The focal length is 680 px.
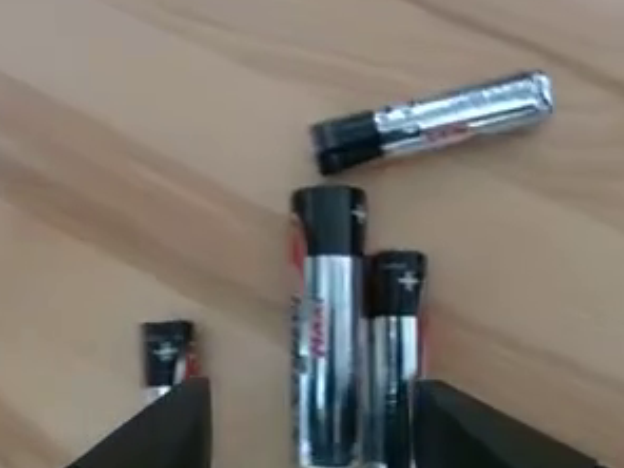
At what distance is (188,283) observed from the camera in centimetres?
13.3

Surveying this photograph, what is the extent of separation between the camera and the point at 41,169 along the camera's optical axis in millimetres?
141

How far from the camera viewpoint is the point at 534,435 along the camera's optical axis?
0.271 ft

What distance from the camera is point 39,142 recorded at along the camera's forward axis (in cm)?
14.2

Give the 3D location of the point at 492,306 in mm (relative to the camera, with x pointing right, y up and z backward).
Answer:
(33, -14, -127)

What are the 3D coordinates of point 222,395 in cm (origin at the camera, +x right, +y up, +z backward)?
(-1.7, -3.1, -12.8)

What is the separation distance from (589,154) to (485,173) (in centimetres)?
1.9

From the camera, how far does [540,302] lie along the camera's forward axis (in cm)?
12.7

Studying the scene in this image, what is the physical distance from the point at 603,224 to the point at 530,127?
0.022 m

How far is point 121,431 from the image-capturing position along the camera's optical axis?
80mm

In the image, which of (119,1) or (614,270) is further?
(119,1)

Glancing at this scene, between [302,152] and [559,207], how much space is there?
49 mm

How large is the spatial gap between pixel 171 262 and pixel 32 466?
4.9 cm

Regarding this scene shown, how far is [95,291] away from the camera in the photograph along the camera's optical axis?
0.441 feet

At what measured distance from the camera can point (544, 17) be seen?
13.7cm

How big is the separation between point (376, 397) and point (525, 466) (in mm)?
45

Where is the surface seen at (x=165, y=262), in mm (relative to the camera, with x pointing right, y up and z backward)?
(-29, -6, -134)

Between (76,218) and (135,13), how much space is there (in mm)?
45

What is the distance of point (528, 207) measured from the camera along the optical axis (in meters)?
0.130

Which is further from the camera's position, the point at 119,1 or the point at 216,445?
the point at 119,1
